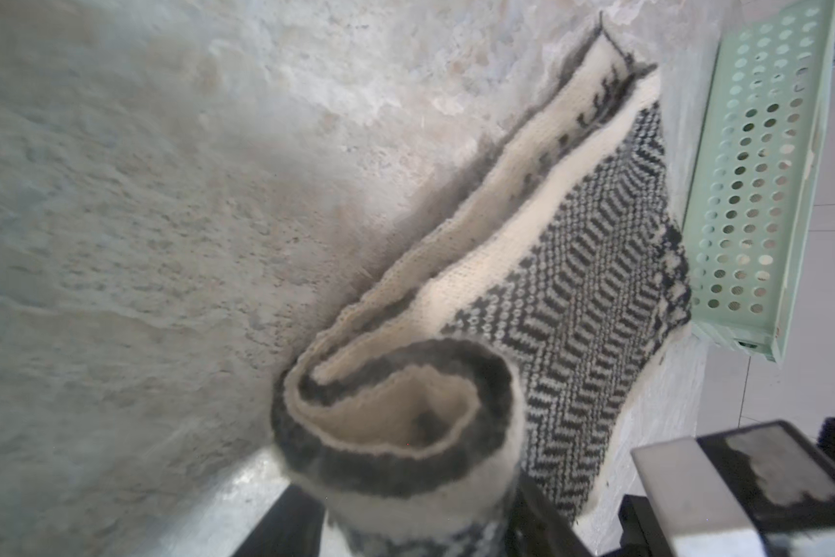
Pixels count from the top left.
<question>Should the hand be moved left or right to match up with the basket near (x=758, y=180)? Answer in a sentence.</question>
<answer>I'm going with right.</answer>
<question>Teleop check — nudging the hand 20 cm forward, would it still be short of the basket near (x=758, y=180)? (yes/no)</question>
<answer>Yes.</answer>
